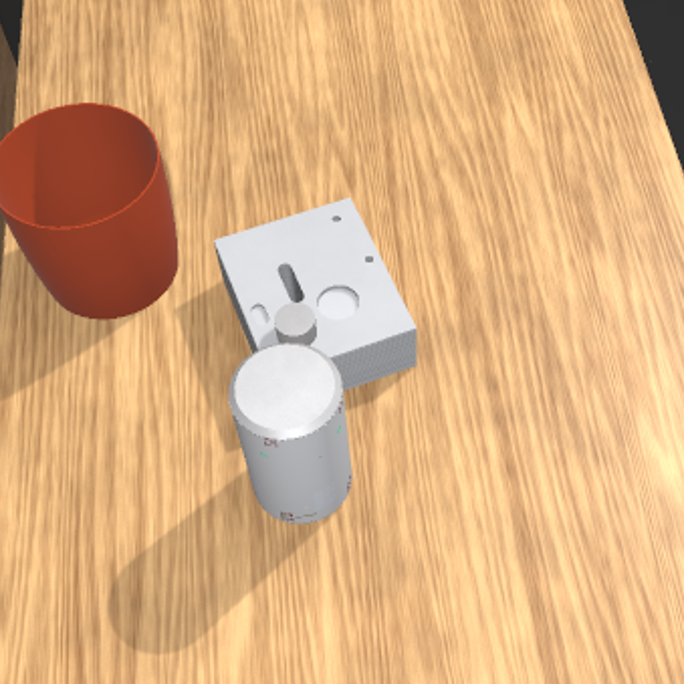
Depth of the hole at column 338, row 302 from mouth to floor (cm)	0.4 cm
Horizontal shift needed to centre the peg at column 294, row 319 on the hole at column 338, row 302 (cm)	3.7 cm
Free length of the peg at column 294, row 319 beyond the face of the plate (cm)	1.7 cm
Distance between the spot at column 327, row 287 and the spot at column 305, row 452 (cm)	16.4 cm
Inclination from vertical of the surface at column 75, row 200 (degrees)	6 degrees
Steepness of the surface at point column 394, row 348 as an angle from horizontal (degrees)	90 degrees
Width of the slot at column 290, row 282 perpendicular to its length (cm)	1.0 cm
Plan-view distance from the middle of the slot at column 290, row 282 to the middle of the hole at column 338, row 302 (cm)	3.7 cm
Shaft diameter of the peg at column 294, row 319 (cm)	2.7 cm
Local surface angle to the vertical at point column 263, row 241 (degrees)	90 degrees
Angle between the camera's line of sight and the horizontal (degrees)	56 degrees
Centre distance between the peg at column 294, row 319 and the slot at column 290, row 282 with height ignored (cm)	4.3 cm
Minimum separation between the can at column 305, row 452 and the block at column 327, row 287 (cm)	2.2 cm
